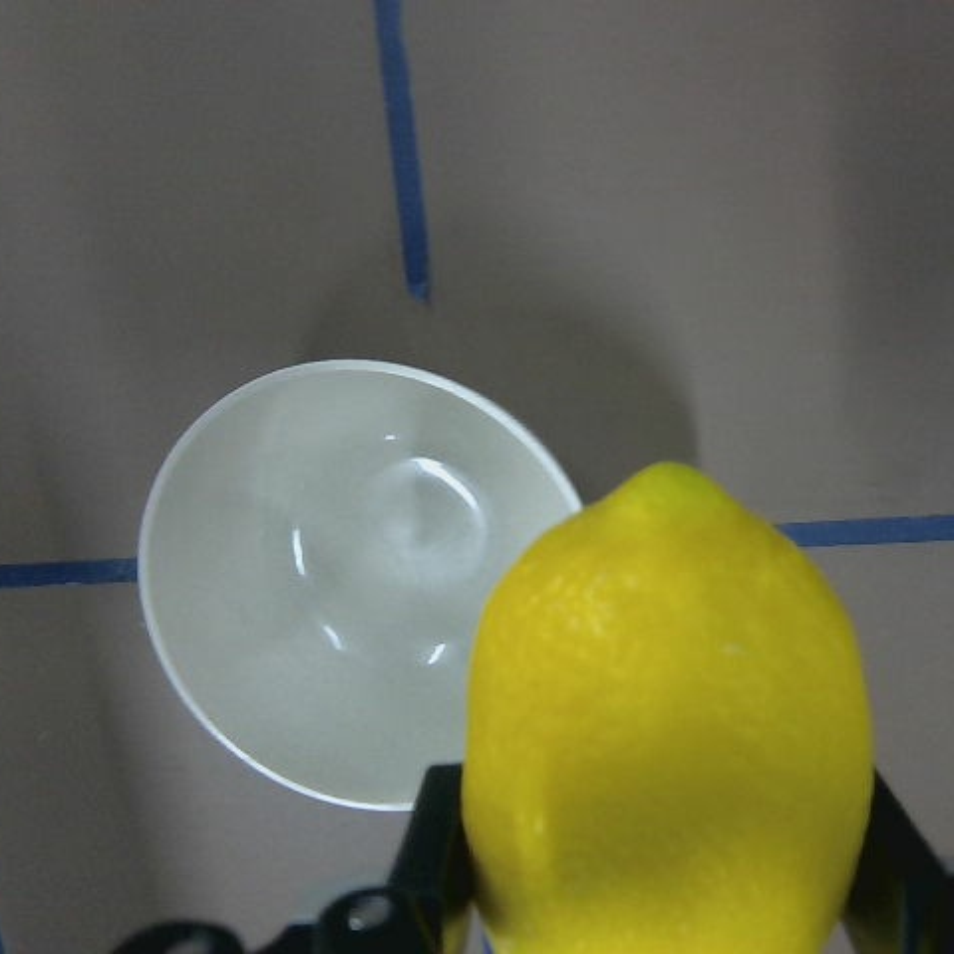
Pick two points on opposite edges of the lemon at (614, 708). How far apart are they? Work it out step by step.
True size ≈ 6.0 cm
Edges: (470, 708), (867, 708)
Size in the image = 867 − 470 = 397 px
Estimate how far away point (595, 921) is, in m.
0.128
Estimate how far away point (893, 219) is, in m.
0.317
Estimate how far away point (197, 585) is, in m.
0.320
